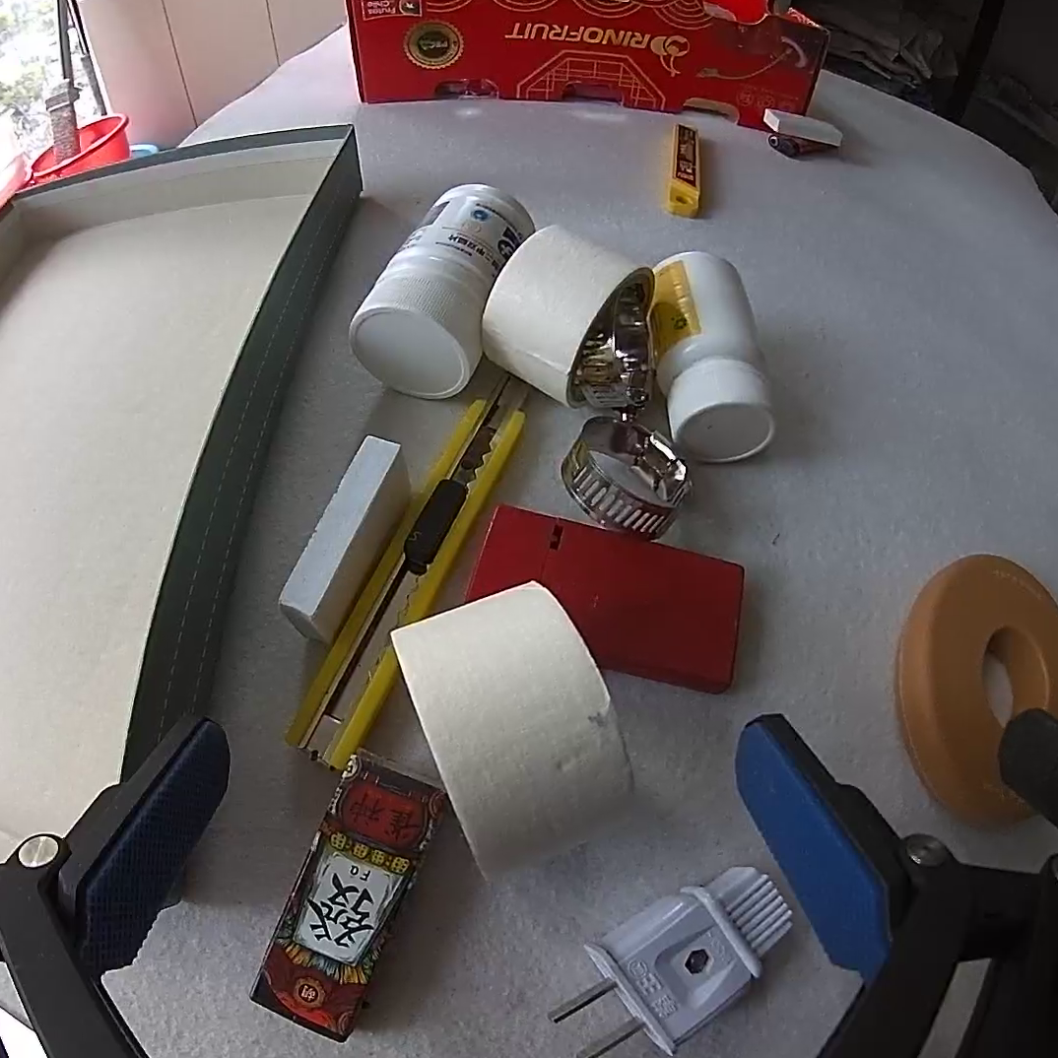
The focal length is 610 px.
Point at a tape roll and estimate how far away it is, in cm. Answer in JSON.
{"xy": [508, 695], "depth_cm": 9.2}
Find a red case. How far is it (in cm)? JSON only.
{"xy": [656, 612], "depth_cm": 14.1}
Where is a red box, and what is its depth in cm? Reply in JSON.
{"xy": [634, 46], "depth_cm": 25.6}
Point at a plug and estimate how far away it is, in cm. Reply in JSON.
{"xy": [684, 958], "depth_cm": 10.0}
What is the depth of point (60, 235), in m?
0.238
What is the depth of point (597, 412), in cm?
18.1
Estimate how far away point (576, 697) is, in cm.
9.1
